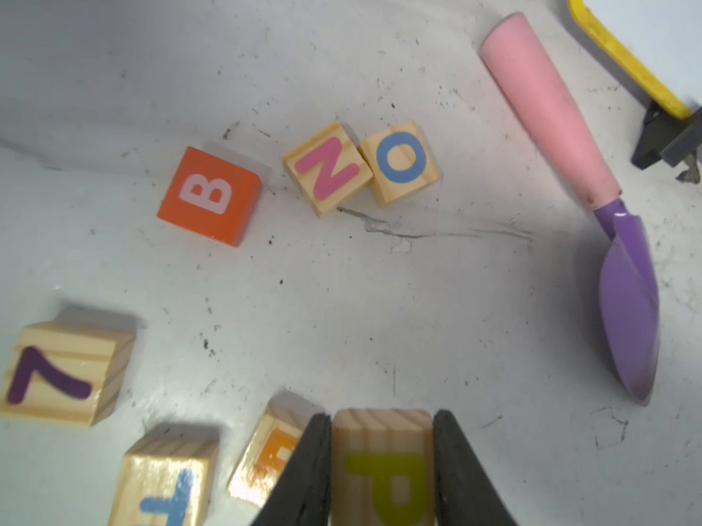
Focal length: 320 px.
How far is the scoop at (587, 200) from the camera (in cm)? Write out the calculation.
Physical size ≈ 18.9 cm
Edge pixels: (508, 16), (657, 361)
Apparent size = sqrt((657 - 508)^2 + (361 - 16)^2) = 376 px
Depth = focal length * physical size / apparent size = 320 * 18.9 / 376 = 16.1 cm
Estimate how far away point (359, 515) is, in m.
0.07
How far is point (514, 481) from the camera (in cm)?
16.0
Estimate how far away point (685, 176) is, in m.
0.21
